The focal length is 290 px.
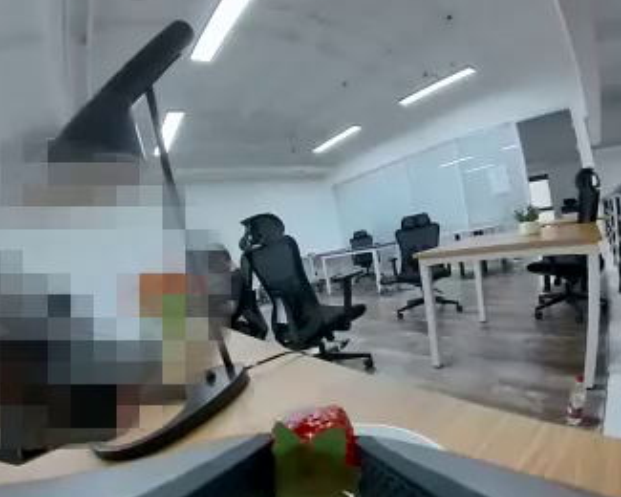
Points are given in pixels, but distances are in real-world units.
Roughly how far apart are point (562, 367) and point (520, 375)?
26.9 cm

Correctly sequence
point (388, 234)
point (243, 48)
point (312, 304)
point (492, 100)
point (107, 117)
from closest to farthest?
point (107, 117) < point (312, 304) < point (243, 48) < point (492, 100) < point (388, 234)

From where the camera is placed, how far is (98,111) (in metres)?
0.276

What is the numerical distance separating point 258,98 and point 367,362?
471.0cm

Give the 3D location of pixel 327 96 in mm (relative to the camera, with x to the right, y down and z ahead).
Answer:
(314, -2886, 5309)

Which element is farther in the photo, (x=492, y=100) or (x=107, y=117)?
(x=492, y=100)

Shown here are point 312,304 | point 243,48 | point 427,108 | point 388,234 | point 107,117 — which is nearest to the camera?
point 107,117

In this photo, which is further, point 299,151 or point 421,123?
point 299,151

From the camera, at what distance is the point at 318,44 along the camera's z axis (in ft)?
12.513

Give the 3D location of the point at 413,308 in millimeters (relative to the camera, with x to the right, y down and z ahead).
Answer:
(1189, 669, 3153)

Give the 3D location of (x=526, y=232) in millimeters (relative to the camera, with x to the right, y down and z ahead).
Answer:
(1256, -135, 1475)

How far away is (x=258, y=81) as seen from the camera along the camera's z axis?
4373 mm

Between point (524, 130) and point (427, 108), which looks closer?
point (524, 130)

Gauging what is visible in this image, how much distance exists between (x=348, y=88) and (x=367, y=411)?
19.177 feet

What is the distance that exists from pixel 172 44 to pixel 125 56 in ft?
12.469

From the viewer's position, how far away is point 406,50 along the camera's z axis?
412.6cm

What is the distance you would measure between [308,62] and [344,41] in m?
0.639

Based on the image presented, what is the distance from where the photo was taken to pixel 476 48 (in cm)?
390.0

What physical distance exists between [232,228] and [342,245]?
2.723m

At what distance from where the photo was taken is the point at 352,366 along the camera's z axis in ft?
6.458

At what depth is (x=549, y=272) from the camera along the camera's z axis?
1926 millimetres

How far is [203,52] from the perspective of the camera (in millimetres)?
2330

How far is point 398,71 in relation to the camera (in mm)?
4715
